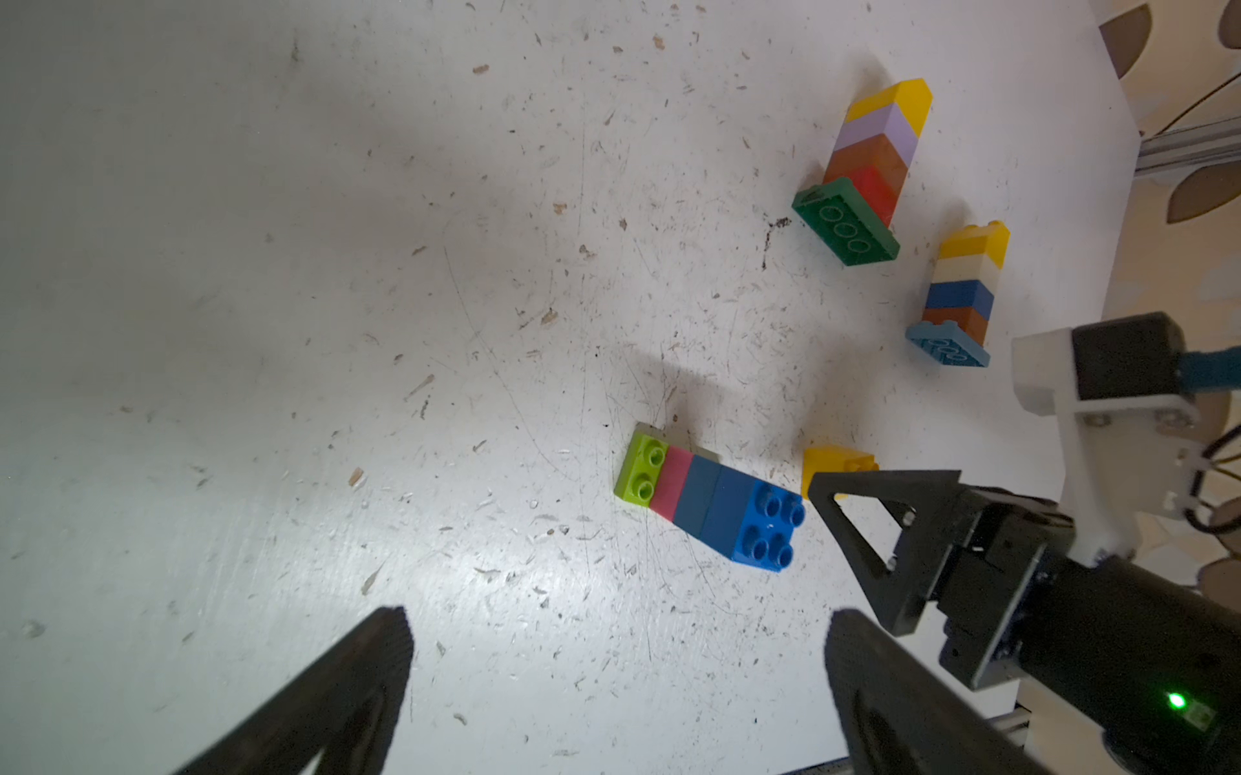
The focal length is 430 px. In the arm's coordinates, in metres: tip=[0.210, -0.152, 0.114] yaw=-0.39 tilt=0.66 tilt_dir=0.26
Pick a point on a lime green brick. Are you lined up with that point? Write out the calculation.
Lime green brick: pixel (648, 450)
Where the gripper would land, going straight down: (488, 497)
Gap right in the picture ~ 0.071 m
Gap up in the picture ~ 0.013 m
Picture right, in the arm's axes = (cos(yaw), sin(yaw)) = (cos(-0.39), sin(-0.39)) = (0.925, -0.380)
Picture up, in the arm's axes = (-sin(yaw), cos(yaw)) = (0.380, 0.925)
Move = gap right * picture right + gap up * picture up = 0.071 * (0.925, -0.380) + 0.013 * (0.380, 0.925) = (0.071, -0.015) m
Goal = tip + move = (0.210, -0.152) + (0.071, -0.015) = (0.281, -0.167) m
Distance to move = sqrt(0.071**2 + (-0.015)**2) = 0.073 m
Lined up (within 0.02 m)? 0.073 >= 0.02, so no
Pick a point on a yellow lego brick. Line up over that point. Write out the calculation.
Yellow lego brick: pixel (976, 240)
Where the gripper would land, going straight down: (488, 497)
Gap right in the picture ~ 0.352 m
Gap up in the picture ~ 0.135 m
Picture right, in the arm's axes = (cos(yaw), sin(yaw)) = (cos(-0.39), sin(-0.39)) = (0.925, -0.380)
Picture up, in the arm's axes = (-sin(yaw), cos(yaw)) = (0.380, 0.925)
Move = gap right * picture right + gap up * picture up = 0.352 * (0.925, -0.380) + 0.135 * (0.380, 0.925) = (0.377, -0.009) m
Goal = tip + move = (0.210, -0.152) + (0.377, -0.009) = (0.587, -0.161) m
Distance to move = sqrt(0.377**2 + (-0.009)**2) = 0.377 m
Already lined up (within 0.02 m)? 0.377 >= 0.02, so no
